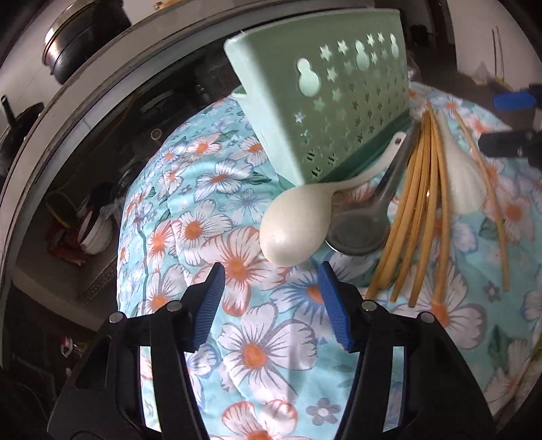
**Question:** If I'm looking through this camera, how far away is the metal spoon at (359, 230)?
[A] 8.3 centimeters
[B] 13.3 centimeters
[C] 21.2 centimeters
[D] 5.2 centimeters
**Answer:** B

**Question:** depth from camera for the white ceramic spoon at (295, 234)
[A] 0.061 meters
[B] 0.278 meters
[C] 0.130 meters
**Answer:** C

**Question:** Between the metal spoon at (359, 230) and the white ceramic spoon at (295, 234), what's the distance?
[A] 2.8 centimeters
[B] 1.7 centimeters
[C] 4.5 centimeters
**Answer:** C

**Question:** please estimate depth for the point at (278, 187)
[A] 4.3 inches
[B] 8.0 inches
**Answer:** B

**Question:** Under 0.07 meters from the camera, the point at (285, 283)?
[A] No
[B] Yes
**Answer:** A

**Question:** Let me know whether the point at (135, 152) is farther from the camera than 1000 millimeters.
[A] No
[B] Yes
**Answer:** A

